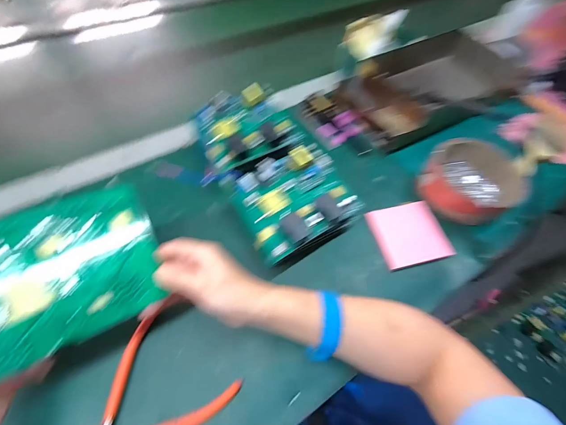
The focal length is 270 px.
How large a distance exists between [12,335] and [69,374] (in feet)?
0.334

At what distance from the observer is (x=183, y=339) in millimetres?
290

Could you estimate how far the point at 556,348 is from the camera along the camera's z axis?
69.9 centimetres

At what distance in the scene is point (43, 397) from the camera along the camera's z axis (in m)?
0.255

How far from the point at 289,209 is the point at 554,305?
0.902 metres

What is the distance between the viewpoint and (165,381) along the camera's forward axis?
272 mm

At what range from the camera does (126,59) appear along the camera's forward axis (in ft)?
2.036

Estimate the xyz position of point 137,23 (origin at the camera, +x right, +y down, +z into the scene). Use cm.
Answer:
(-34.0, -44.0, 61.9)

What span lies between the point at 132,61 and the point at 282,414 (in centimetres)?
75.4

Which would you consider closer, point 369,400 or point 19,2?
point 369,400

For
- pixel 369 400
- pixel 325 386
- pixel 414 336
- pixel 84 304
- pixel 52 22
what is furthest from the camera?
pixel 52 22

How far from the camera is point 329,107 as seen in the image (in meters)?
0.471

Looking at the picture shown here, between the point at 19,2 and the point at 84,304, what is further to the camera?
the point at 19,2

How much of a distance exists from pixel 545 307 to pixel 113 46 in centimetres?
129.3

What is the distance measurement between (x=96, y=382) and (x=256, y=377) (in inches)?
6.74

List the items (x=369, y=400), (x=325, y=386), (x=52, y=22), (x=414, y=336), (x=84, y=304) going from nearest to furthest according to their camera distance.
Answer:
(x=84, y=304)
(x=414, y=336)
(x=325, y=386)
(x=369, y=400)
(x=52, y=22)

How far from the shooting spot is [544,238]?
3.358 ft

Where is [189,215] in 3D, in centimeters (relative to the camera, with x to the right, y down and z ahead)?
(-13.0, 0.4, 37.0)

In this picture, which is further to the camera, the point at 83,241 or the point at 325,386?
the point at 325,386

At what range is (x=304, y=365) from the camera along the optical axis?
28.2cm

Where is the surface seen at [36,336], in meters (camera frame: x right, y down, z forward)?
(-0.190, 0.095, 0.205)

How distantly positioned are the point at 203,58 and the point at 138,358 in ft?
2.257

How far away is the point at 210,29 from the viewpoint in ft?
2.200
